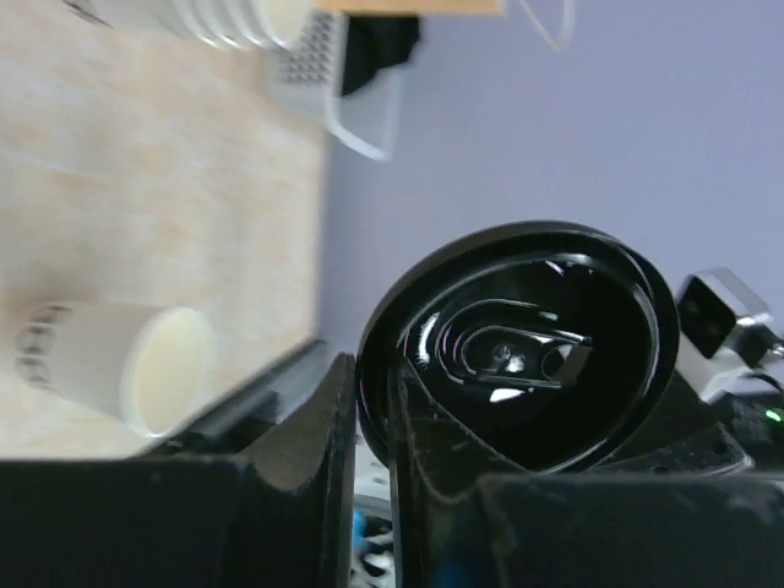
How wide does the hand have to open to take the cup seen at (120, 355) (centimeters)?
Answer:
about 7.3 centimeters
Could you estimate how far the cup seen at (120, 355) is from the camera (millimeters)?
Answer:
about 318 millimeters
